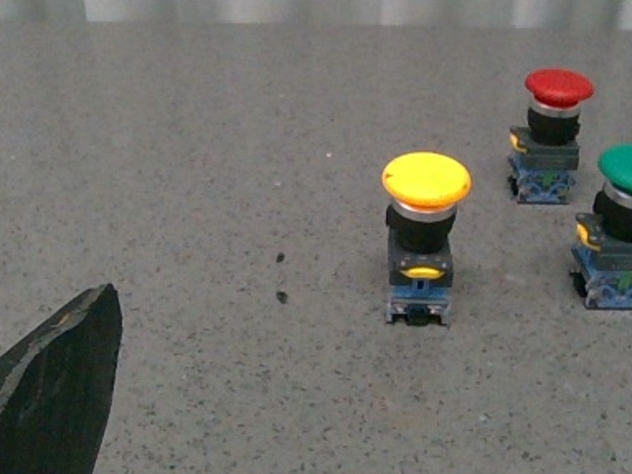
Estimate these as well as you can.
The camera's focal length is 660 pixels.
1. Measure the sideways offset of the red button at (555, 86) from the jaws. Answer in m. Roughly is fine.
0.12 m right, approximately.
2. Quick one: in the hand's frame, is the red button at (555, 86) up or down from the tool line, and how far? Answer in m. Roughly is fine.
The TCP, moving up or down in the gripper's own frame to center on the red button at (555, 86), needs to go 0.08 m down.
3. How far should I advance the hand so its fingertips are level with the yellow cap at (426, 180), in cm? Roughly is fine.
17 cm forward.
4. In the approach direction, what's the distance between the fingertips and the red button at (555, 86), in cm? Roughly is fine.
The red button at (555, 86) is 26 cm ahead.
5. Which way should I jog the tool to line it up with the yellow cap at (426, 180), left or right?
The yellow cap at (426, 180)? right.
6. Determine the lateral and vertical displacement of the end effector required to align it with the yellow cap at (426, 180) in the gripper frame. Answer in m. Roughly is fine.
The gripper should go 0.04 m right and 0.08 m down.
